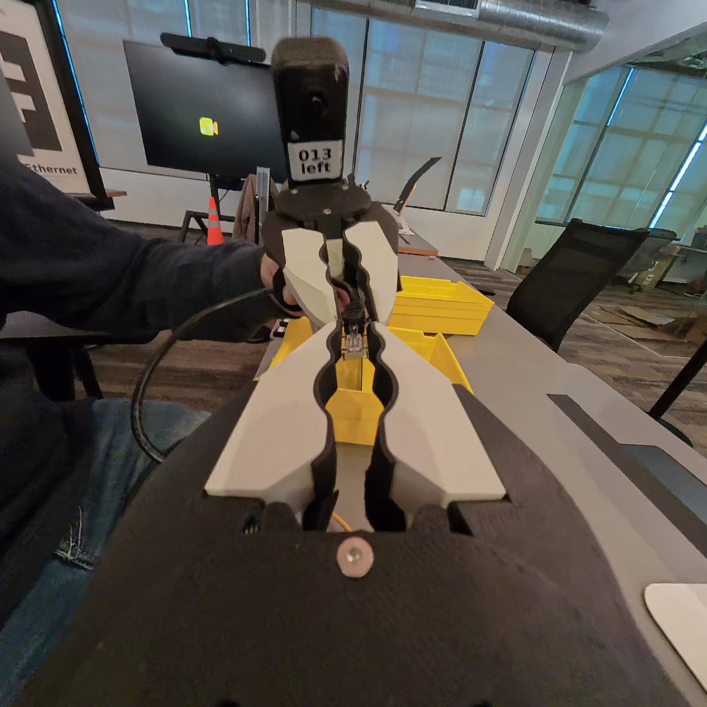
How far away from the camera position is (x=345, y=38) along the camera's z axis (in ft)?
12.154

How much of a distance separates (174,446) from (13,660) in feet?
0.667

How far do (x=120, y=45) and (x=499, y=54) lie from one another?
4.749 metres

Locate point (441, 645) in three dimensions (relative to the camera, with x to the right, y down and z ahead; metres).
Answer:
(0.012, 0.040, 0.041)

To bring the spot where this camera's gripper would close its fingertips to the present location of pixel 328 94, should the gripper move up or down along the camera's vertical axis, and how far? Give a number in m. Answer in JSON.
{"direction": "up", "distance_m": 0.143}

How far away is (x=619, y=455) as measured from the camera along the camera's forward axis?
0.471m

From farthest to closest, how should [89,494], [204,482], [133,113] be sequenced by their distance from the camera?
[133,113]
[89,494]
[204,482]

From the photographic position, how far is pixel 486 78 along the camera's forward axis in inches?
161.23

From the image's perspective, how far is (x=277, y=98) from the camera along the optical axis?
0.181 m

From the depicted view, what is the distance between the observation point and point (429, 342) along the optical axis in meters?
0.552

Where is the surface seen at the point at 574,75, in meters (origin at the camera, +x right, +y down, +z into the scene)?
(2.751, -3.461, 3.691)

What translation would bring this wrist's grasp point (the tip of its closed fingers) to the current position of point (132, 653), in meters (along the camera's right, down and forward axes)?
(-0.030, 0.055, -0.113)

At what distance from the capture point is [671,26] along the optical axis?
104.15 inches

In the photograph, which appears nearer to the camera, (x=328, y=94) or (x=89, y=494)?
(x=328, y=94)

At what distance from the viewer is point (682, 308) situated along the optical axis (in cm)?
394.6

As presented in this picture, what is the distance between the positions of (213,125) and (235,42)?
1628 millimetres

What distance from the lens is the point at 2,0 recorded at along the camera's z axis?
17.52 inches

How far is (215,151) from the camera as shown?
308.0cm

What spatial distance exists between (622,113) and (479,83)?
2081 millimetres

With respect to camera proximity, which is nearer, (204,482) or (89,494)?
(204,482)

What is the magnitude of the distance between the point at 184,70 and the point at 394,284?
4005mm

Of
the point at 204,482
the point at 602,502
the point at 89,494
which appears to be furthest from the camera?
the point at 602,502

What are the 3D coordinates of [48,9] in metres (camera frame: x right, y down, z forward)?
(-0.495, -0.559, 0.481)

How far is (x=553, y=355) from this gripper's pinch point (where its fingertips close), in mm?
821

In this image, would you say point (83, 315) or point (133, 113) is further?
point (133, 113)

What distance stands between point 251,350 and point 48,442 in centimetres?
168.2

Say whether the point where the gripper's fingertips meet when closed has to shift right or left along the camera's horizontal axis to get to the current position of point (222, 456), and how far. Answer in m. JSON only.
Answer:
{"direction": "left", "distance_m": 0.031}
